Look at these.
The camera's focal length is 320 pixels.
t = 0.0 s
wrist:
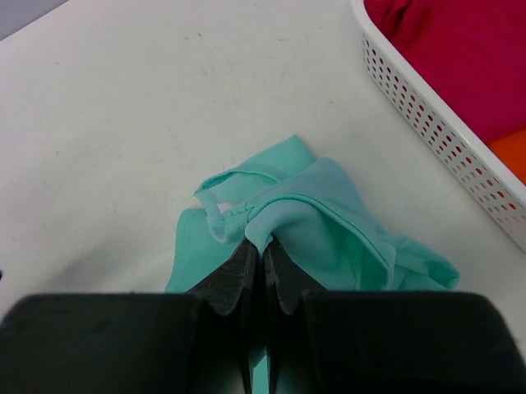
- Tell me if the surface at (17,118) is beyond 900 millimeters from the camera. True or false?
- false
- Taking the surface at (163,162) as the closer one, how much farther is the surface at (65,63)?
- Close to 63 millimeters.
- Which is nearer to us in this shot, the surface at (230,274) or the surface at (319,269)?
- Pretty sure it's the surface at (230,274).
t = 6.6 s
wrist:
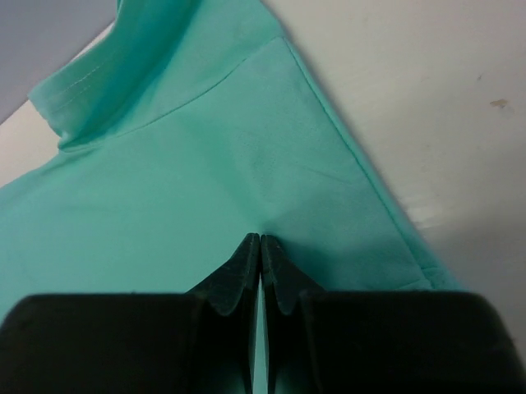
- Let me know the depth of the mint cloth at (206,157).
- Around 179 millimeters.
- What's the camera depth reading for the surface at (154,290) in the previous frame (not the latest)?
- 327 millimeters or so.
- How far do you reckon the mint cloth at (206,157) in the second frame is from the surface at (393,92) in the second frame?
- It's about 100 millimeters.
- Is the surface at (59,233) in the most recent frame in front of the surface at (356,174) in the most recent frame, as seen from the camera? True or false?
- false
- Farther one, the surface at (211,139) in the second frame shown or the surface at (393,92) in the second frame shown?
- Looks like the surface at (211,139) in the second frame shown.
